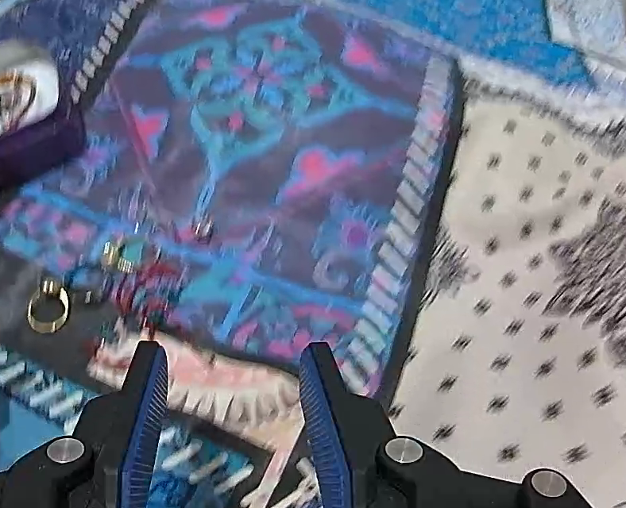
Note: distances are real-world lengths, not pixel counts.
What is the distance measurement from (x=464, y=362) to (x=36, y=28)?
0.327m

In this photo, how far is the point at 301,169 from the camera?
0.739ft

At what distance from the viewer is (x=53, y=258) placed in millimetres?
196

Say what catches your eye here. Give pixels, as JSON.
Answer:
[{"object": "gold ring", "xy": [48, 309]}]

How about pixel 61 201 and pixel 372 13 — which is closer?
pixel 61 201

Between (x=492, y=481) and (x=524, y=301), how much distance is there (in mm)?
128

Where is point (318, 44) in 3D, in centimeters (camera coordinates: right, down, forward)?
(0.6, -11.9, 26.5)

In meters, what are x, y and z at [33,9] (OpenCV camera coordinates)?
(-0.197, -0.181, 0.284)

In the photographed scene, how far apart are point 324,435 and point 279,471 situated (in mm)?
75

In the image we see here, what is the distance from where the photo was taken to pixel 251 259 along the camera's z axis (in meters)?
0.211

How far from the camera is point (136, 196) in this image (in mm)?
220

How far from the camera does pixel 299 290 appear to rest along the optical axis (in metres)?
0.205

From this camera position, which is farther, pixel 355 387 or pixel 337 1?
pixel 337 1

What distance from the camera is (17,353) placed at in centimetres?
17.0

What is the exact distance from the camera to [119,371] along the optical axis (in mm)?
172

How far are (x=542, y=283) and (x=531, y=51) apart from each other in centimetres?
31.7

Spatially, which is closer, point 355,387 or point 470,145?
point 355,387

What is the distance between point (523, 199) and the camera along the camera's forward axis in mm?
218
